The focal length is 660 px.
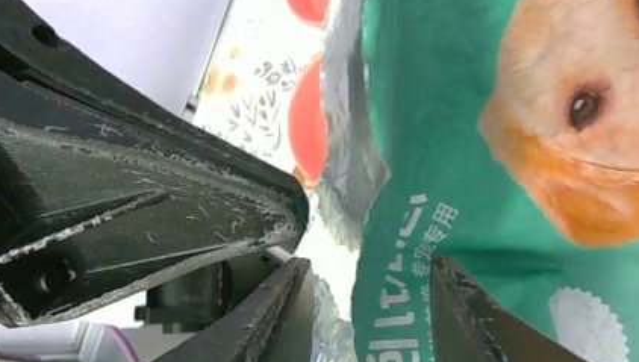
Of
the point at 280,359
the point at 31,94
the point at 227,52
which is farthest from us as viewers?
the point at 227,52

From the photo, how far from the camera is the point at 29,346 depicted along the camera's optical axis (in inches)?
33.60

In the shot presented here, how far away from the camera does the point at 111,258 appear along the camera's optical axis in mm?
185

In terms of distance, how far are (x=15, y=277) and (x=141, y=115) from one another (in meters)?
0.055

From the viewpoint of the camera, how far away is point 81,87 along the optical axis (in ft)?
0.557

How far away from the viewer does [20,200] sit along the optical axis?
177 mm

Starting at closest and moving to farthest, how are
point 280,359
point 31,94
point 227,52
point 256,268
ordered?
point 280,359 < point 31,94 < point 256,268 < point 227,52

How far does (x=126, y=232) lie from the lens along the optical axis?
0.179m

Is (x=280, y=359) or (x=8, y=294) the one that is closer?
(x=280, y=359)

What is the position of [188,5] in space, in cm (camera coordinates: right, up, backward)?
(-16.3, 22.1, -84.5)

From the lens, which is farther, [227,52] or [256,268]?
[227,52]

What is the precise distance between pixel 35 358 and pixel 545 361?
2.914 feet

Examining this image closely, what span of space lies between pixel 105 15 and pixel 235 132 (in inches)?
8.40

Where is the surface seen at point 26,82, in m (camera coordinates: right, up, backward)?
(-0.069, 0.023, -0.162)

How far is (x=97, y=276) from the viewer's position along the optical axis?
0.186m

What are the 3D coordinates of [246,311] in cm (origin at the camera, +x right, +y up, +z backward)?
(-1.2, -2.2, -11.0)

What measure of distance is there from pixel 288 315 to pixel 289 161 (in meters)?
0.562

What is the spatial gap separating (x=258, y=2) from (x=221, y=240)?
0.617 meters

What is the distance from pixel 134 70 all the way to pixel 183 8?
0.329 feet

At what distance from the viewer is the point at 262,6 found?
744mm

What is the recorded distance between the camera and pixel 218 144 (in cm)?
17.4

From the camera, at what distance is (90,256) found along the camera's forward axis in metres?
0.185

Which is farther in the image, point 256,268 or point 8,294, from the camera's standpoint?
point 256,268
